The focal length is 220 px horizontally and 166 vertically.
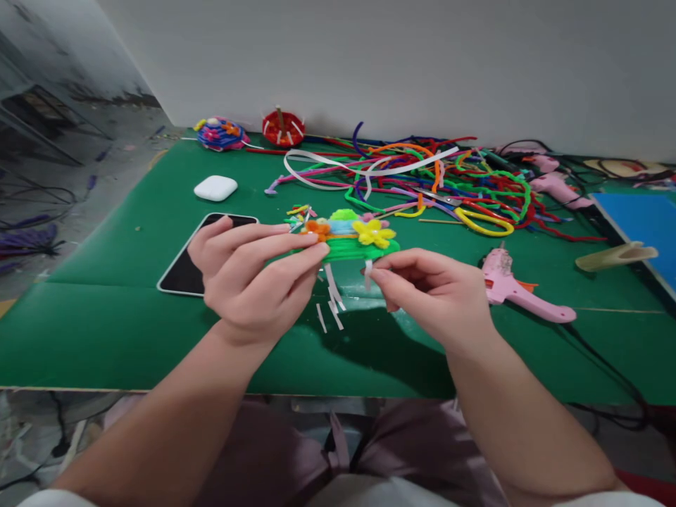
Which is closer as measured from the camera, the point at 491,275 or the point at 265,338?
the point at 265,338

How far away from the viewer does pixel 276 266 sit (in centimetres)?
11.3

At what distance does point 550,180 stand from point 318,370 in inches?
22.64

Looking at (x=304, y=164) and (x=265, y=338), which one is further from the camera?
(x=304, y=164)

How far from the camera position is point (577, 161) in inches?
18.85

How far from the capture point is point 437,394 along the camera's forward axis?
0.704 feet

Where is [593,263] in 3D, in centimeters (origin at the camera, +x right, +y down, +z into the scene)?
(36.7, 1.9, 30.6)

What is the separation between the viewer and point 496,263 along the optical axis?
289 mm

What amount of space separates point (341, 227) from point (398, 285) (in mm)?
63

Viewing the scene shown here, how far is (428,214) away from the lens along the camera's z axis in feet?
1.193

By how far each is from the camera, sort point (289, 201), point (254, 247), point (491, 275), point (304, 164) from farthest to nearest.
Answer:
point (304, 164), point (289, 201), point (491, 275), point (254, 247)

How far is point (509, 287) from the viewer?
27.0 centimetres

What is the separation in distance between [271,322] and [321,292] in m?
0.144

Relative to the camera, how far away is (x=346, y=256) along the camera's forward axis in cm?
13.6

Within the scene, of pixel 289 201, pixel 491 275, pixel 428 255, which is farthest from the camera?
pixel 289 201

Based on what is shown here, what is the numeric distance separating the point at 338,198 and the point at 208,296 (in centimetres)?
30.1

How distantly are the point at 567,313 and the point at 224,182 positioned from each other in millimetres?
521

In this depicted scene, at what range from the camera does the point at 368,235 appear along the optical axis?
141 mm

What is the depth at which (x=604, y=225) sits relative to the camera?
375mm

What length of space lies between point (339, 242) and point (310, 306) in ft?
0.509

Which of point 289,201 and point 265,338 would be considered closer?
point 265,338

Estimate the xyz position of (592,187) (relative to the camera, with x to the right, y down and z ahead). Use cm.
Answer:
(51.1, -17.5, 42.9)

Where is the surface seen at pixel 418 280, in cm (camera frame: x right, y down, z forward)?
(5.9, 2.5, 15.8)
